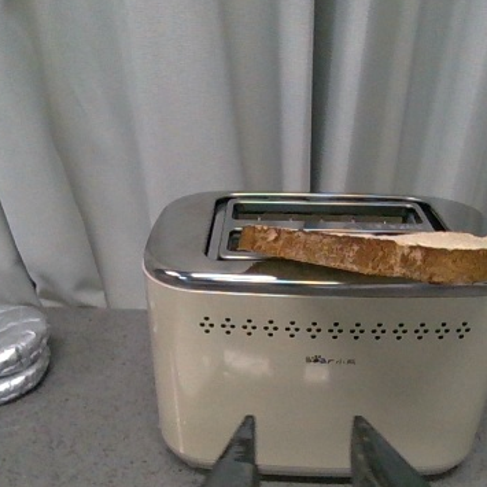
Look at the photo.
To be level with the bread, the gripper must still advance 15.1 cm.
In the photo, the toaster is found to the right of the gripper.
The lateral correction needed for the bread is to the right.
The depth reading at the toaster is 34.6 cm.
